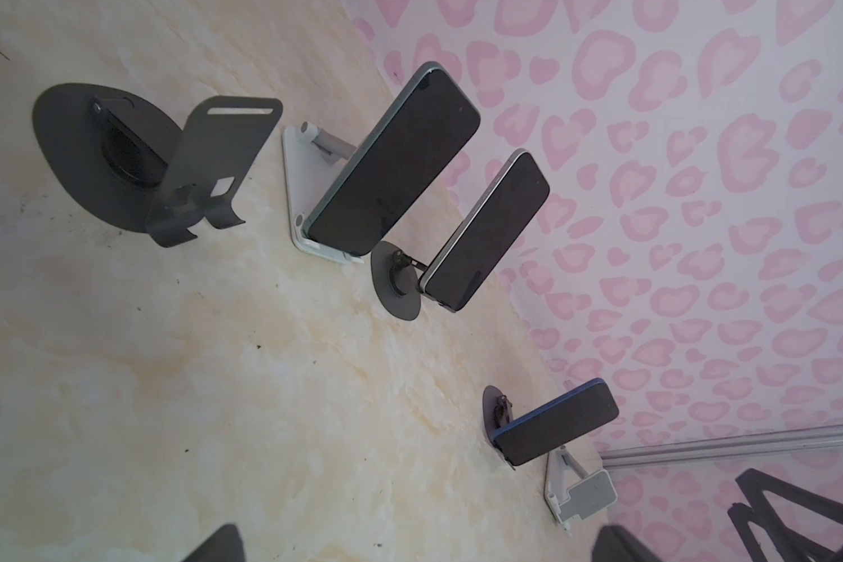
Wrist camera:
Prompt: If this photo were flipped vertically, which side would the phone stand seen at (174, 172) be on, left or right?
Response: left

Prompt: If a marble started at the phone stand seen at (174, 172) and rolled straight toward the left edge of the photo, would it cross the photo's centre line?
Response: no

